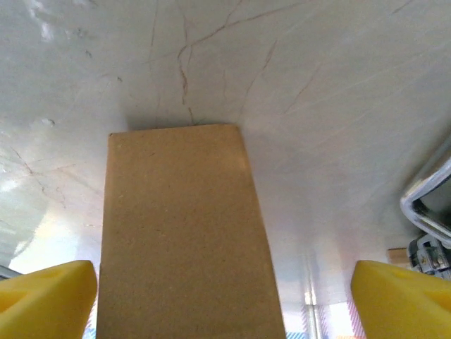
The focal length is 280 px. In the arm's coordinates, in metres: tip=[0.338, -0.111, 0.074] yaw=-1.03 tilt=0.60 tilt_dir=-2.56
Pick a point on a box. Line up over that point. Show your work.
Box: pixel (187, 272)
Where the gripper would land: (218, 138)
Gap right in the picture ≈ -0.011 m
Gap up in the picture ≈ 0.015 m, ignoring height (the point only appears below the landing spot because of the viewpoint)
Picture right, in the arm's axes = (cos(yaw), sin(yaw)) = (cos(-1.03), sin(-1.03)) = (0.515, -0.857)
Picture up, in the arm's axes = (-sin(yaw), cos(yaw)) = (0.857, 0.515)
Move = gap right · picture right + gap up · picture up = -0.011 · (0.515, -0.857) + 0.015 · (0.857, 0.515) = (0.007, 0.017) m
Target = tip + move = (0.338, -0.111) + (0.007, 0.017) = (0.345, -0.094) m
Length of the move = √(0.007² + 0.017²) = 0.018 m
Lined up already (within 0.02 m)? 0.018 < 0.02, so yes
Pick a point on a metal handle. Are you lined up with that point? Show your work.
Metal handle: pixel (435, 172)
Where the gripper would land: (218, 138)
Gap right in the picture ≈ 0.099 m
Gap up in the picture ≈ -0.013 m
Picture right, in the arm's axes = (cos(yaw), sin(yaw)) = (cos(-1.03), sin(-1.03)) = (0.515, -0.857)
Picture up, in the arm's axes = (-sin(yaw), cos(yaw)) = (0.857, 0.515)
Move = gap right · picture right + gap up · picture up = 0.099 · (0.515, -0.857) + (-0.013) · (0.857, 0.515) = (0.040, -0.092) m
Target = tip + move = (0.338, -0.111) + (0.040, -0.092) = (0.378, -0.203) m
Length of the move = √(0.040² + (-0.092)²) = 0.100 m
Lined up (within 0.02 m)? 0.100 ≥ 0.02, so no
